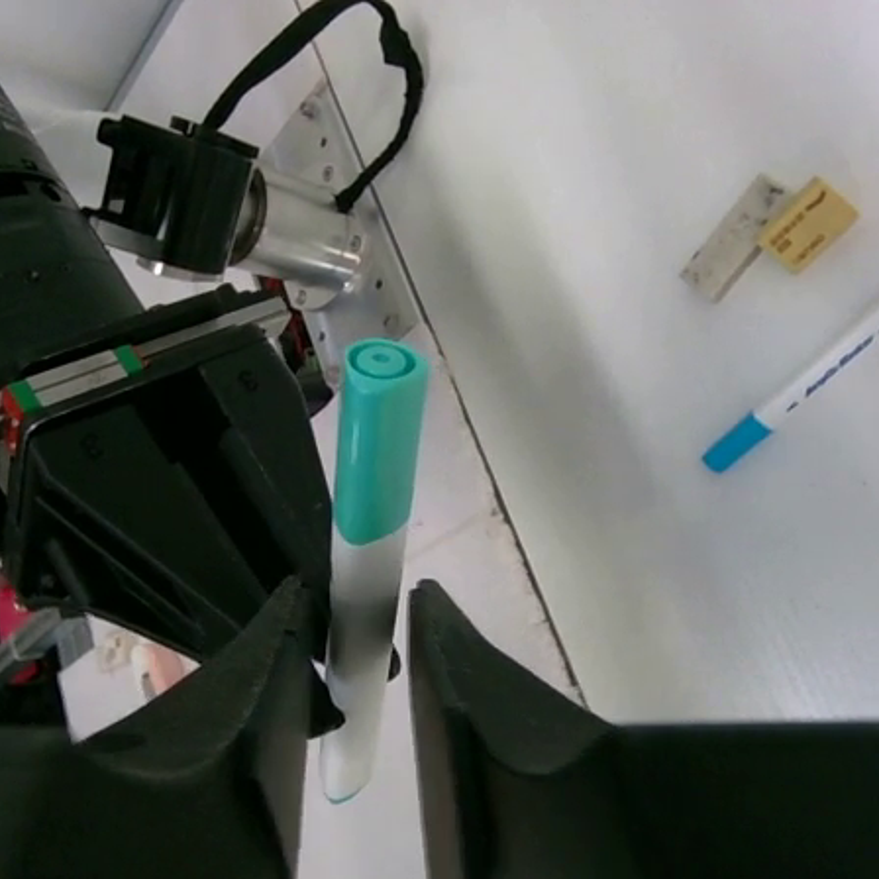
The physical width of the pen near (x=385, y=373) comes out to 11 mm.
Of the pen near (x=385, y=373) and the tan box near (x=821, y=214), the camera is closer to the pen.
distance from the pen near (x=385, y=373) to the tan box near (x=821, y=214) is roughly 290 mm
